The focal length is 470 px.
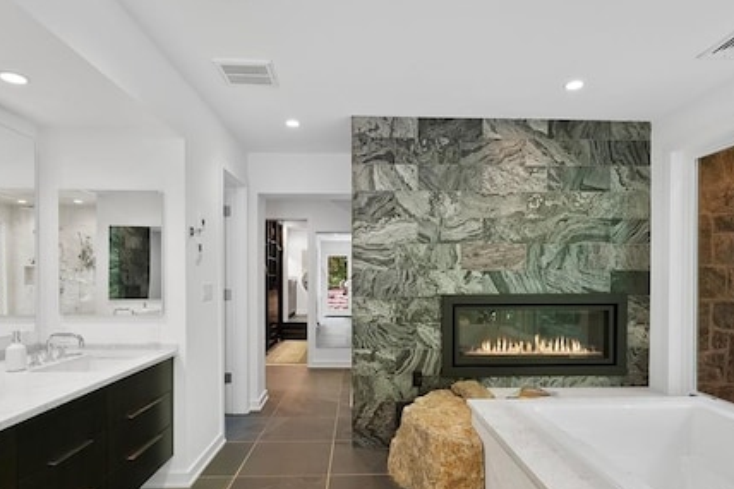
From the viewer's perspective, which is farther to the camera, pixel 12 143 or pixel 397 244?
pixel 397 244

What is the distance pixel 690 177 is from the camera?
3.34 metres

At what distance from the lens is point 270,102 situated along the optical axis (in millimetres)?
3158

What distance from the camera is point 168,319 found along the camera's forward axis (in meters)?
2.76

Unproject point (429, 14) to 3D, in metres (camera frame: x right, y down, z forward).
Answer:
(0.28, -0.99, 2.14)

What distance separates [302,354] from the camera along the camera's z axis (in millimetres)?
7130

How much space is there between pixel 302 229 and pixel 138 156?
6454mm

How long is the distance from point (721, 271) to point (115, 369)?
3655 mm

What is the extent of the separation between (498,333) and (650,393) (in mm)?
1164

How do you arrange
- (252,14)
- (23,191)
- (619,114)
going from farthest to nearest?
(619,114)
(23,191)
(252,14)

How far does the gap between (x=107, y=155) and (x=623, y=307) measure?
12.1ft

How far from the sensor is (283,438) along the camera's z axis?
3.49 metres

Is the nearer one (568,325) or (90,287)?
(90,287)

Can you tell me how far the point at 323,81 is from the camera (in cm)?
286

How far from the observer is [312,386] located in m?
5.19

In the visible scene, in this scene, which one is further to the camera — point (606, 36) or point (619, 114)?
point (619, 114)

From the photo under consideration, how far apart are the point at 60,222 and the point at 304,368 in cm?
405

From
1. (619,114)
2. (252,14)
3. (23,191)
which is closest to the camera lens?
(252,14)

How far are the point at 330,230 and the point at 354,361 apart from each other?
3.12 m

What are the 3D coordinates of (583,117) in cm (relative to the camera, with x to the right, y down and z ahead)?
(160, -92, 352)

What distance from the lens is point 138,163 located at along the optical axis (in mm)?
2820

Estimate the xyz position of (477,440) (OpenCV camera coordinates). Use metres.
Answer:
(0.58, 1.03, 2.35)

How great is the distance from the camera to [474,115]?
349 cm
